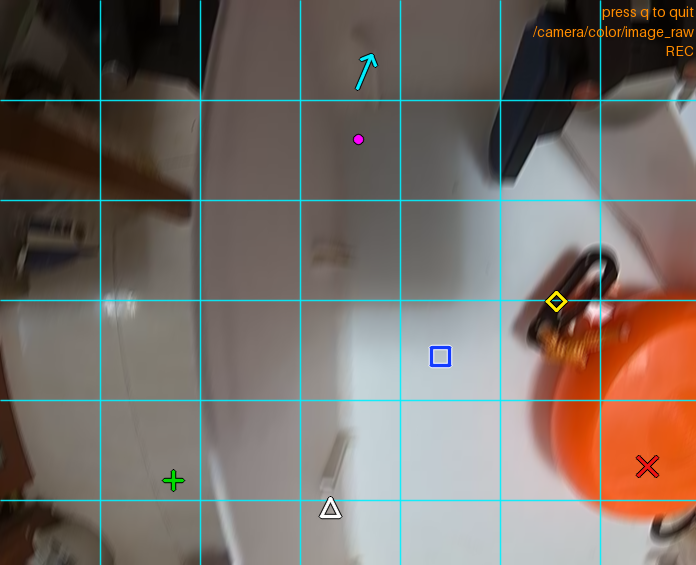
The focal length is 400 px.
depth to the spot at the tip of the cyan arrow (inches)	5
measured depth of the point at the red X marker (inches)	3
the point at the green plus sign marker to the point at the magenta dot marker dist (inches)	40
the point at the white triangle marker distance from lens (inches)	4
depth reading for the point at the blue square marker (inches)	5
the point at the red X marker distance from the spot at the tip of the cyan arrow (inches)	6
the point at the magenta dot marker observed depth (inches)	5
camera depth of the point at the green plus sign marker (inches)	34
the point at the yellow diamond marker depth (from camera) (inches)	4
